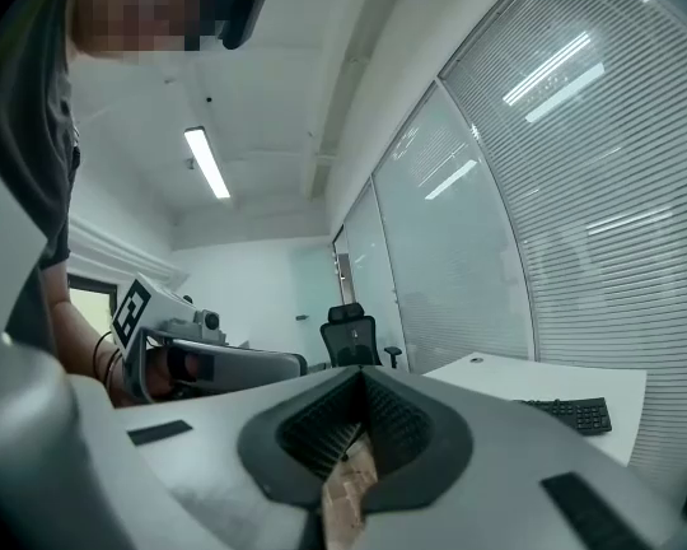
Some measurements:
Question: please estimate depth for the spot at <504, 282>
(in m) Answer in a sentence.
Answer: From the lens, the spot at <504, 282> is about 0.67 meters away.

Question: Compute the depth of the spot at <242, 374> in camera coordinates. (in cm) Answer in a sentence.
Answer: The distance from the camera to the spot at <242, 374> is 12 centimeters.

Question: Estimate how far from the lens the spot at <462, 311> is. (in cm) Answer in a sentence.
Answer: Measured from the camera, the spot at <462, 311> is 93 centimeters away.

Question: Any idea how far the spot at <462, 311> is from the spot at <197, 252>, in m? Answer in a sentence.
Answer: The spot at <462, 311> and the spot at <197, 252> are 3.95 meters apart.

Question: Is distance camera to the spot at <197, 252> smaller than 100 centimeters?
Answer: No.

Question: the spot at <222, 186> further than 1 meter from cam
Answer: Yes.

